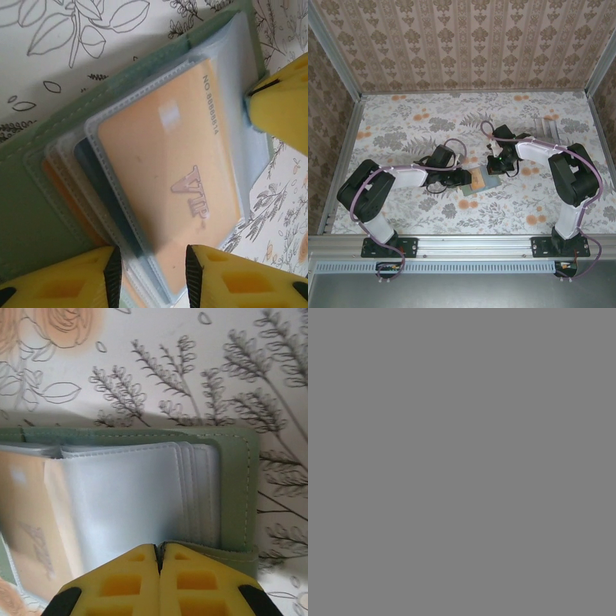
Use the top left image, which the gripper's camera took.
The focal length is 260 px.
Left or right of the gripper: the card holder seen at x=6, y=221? Left.
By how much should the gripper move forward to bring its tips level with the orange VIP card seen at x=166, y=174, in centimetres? 1.4 cm.
